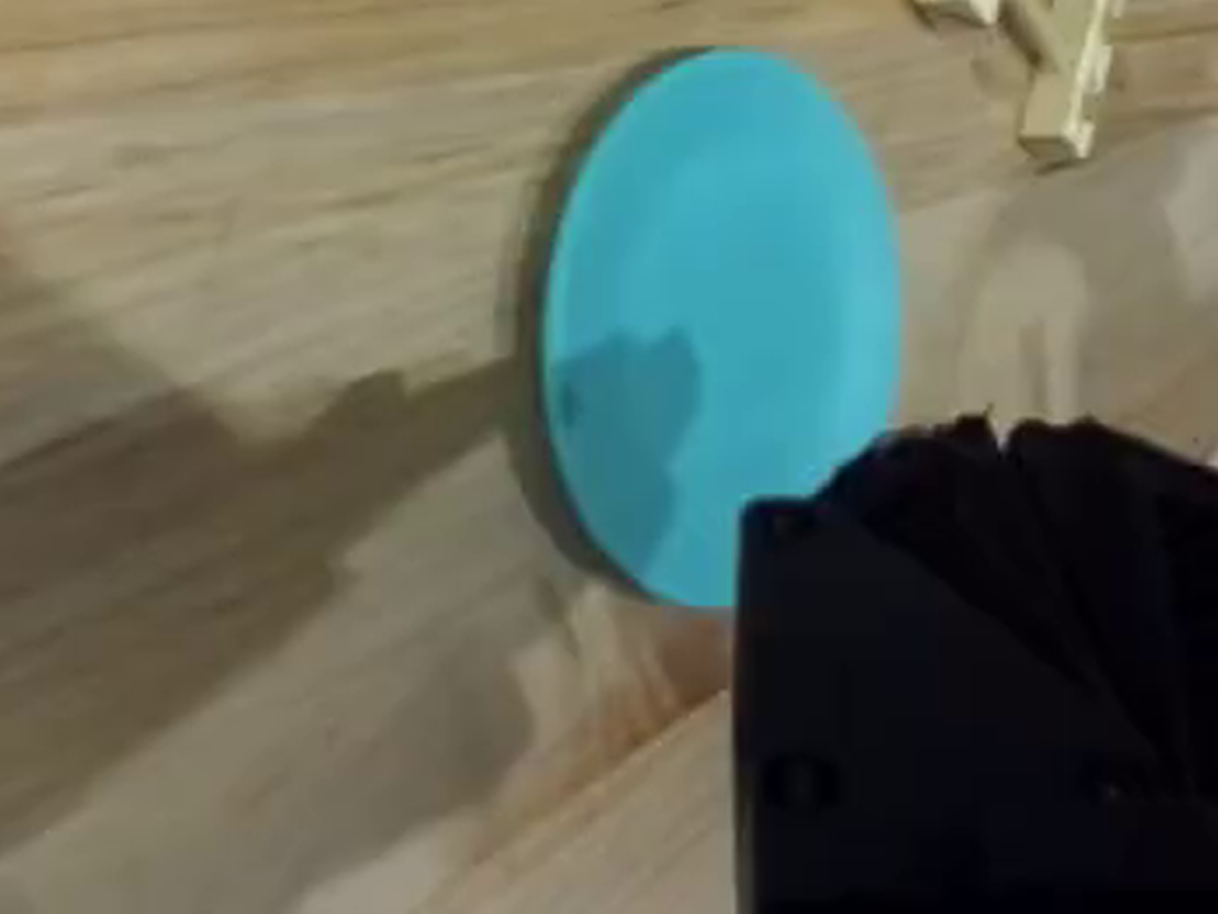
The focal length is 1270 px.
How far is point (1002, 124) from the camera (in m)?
0.360
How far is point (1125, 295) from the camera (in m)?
0.434
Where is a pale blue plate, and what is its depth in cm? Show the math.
Position in the image: (722, 323)
Edge pixels: (719, 54), (719, 604)
Size in pixels = 604 - 54 = 550 px
True size: about 11.2 cm
Depth = focal length * true size / size in pixels = 1270 * 11.2 / 550 = 25.9 cm
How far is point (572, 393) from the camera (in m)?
0.230
